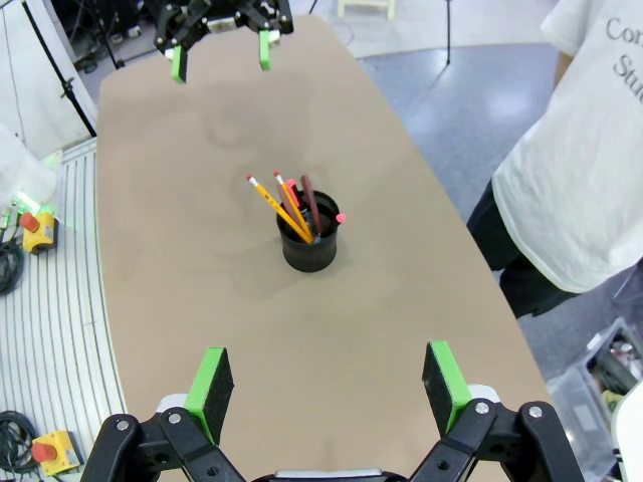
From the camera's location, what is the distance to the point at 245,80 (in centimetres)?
72.2

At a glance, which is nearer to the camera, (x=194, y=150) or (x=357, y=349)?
(x=357, y=349)

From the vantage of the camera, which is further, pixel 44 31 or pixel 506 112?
pixel 506 112

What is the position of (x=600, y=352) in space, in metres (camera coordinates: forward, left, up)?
(1.209, -1.208, -0.440)

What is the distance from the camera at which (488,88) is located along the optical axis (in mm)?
2076

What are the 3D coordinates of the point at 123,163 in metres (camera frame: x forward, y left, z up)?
(0.632, 0.390, 0.174)

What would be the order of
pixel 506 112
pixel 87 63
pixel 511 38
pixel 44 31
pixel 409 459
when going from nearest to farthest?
pixel 409 459
pixel 44 31
pixel 506 112
pixel 87 63
pixel 511 38

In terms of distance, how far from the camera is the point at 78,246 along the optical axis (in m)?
0.703

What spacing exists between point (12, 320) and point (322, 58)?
3.129 ft

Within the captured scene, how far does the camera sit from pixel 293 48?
77.3 centimetres

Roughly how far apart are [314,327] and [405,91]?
1923 mm

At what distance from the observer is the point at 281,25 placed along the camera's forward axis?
12.86 inches

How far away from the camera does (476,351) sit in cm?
49.1

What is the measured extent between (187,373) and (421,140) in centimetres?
174.5

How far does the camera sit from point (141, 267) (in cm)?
54.3

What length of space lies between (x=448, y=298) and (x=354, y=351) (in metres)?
0.164

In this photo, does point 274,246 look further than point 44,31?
No

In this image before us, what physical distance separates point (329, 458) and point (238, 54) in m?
0.839

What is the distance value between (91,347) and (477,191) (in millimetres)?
1755

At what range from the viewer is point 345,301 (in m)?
0.525

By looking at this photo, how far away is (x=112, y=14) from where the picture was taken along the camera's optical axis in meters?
2.136

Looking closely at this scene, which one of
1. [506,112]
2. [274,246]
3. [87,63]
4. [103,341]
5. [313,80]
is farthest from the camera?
[87,63]

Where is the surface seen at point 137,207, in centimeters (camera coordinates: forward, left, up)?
(59.0, 32.8, 7.9)
